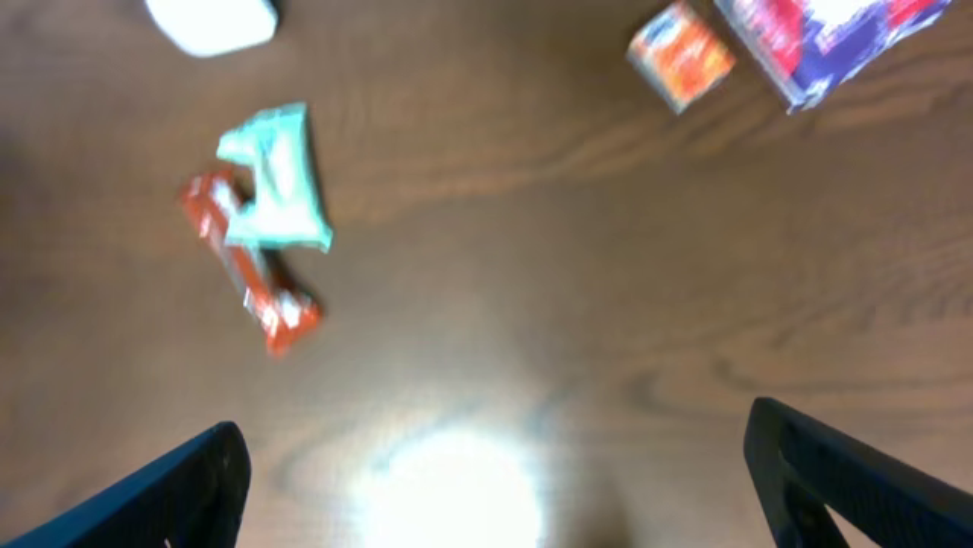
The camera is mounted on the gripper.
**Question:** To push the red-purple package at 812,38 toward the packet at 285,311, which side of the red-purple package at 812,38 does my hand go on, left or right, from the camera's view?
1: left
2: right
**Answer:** 2

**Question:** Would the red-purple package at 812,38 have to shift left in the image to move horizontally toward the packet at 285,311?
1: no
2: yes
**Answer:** 2

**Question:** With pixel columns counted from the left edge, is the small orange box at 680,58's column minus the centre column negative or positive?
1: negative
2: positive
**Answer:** 2

